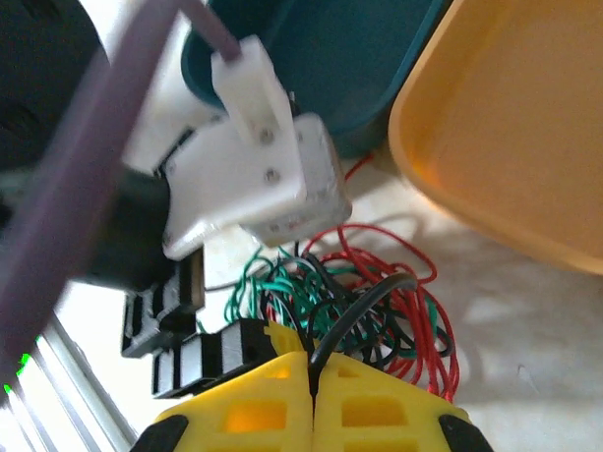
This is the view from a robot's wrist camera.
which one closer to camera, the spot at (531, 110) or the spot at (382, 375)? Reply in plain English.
The spot at (531, 110) and the spot at (382, 375) differ in depth, and the closer of them is the spot at (382, 375).

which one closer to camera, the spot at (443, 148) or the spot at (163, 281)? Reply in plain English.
The spot at (443, 148) and the spot at (163, 281) differ in depth, and the closer of them is the spot at (163, 281).

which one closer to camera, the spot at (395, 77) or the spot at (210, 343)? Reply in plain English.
The spot at (395, 77) and the spot at (210, 343) differ in depth, and the closer of them is the spot at (210, 343).

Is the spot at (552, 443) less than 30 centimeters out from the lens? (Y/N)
Y.

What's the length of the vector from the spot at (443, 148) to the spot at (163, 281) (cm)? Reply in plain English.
The Euclidean distance from the spot at (443, 148) to the spot at (163, 281) measures 20.1 centimeters.

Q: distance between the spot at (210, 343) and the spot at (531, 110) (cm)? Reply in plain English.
Going straight from the spot at (210, 343) to the spot at (531, 110) covers 24.8 centimeters.

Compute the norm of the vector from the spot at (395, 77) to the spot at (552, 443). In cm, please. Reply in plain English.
The distance separating the spot at (395, 77) and the spot at (552, 443) is roughly 22.3 centimeters.

